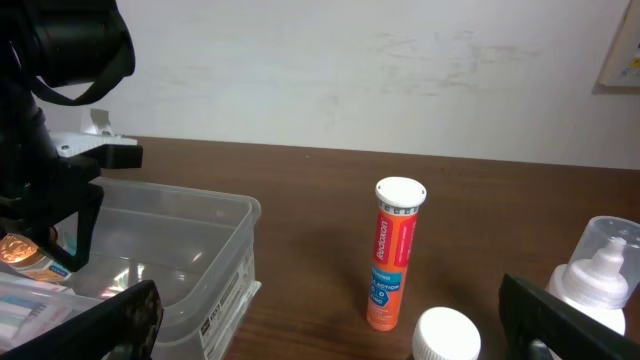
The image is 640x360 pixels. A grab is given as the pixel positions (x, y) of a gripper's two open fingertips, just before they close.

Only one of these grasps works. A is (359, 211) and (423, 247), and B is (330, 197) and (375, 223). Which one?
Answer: A

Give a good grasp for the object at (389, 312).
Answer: [[358, 216], [435, 230]]

